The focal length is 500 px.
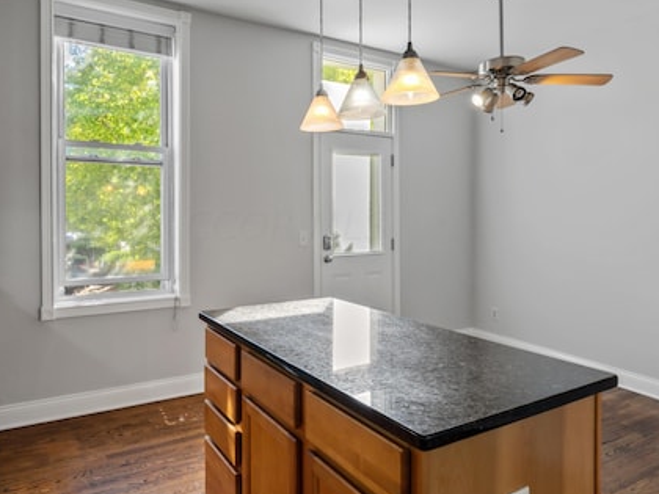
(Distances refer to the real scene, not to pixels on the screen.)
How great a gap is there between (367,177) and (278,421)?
3302 mm

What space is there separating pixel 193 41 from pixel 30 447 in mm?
2828

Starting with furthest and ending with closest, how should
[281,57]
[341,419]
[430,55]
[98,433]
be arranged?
[430,55]
[281,57]
[98,433]
[341,419]

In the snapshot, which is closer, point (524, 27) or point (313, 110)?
point (313, 110)

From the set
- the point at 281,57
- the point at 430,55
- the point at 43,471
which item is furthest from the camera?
the point at 430,55

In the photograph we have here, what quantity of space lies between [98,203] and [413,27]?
2809mm

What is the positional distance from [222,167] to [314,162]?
838 mm

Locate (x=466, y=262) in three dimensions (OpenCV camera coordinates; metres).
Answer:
(1.40, 0.16, 5.35)

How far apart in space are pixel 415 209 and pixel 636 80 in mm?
1994

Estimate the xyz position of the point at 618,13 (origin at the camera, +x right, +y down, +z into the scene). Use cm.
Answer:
(215, -175, 387)

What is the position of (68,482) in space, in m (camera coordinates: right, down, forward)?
(-1.30, 1.16, 2.42)

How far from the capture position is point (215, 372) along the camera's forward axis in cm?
200

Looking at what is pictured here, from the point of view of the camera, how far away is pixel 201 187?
3.59 meters

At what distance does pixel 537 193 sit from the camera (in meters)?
4.72

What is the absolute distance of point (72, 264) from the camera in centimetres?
320

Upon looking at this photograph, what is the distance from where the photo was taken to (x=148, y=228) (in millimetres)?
3487

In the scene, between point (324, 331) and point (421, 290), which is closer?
point (324, 331)

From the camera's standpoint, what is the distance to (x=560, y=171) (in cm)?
451

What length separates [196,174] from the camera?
3564 mm

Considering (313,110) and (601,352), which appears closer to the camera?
(313,110)

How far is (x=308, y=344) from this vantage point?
5.56ft

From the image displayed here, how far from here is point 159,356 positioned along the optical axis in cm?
350

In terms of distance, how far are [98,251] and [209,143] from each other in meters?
1.10
